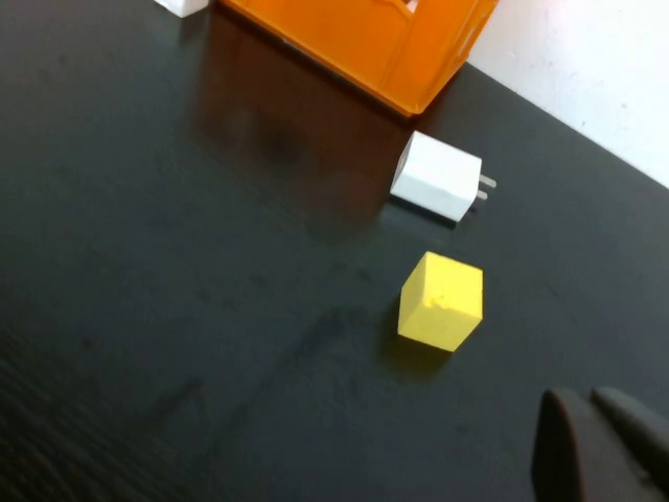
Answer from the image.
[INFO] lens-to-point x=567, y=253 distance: 462 millimeters
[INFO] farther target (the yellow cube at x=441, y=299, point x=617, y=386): point x=617, y=386
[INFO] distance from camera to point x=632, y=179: 560 millimeters
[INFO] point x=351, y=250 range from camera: 391 millimeters
